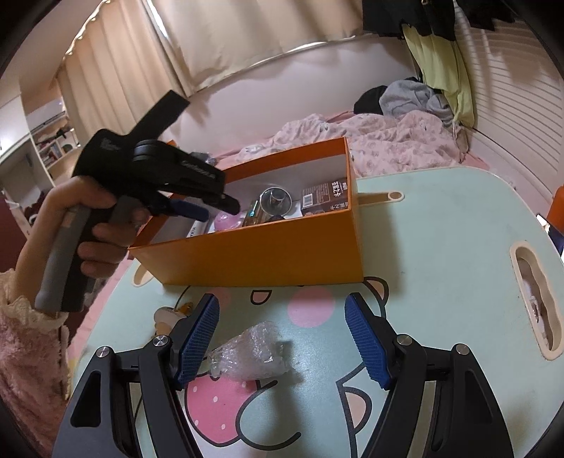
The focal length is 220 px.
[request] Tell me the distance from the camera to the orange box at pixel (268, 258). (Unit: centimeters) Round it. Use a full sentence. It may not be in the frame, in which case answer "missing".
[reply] The camera is separated from the orange box at pixel (268, 258) by 15 cm.
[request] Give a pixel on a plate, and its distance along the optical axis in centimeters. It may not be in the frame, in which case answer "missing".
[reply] missing
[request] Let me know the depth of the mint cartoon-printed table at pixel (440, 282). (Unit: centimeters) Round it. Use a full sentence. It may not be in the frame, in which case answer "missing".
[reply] The distance between the camera and the mint cartoon-printed table at pixel (440, 282) comes out to 12 cm.
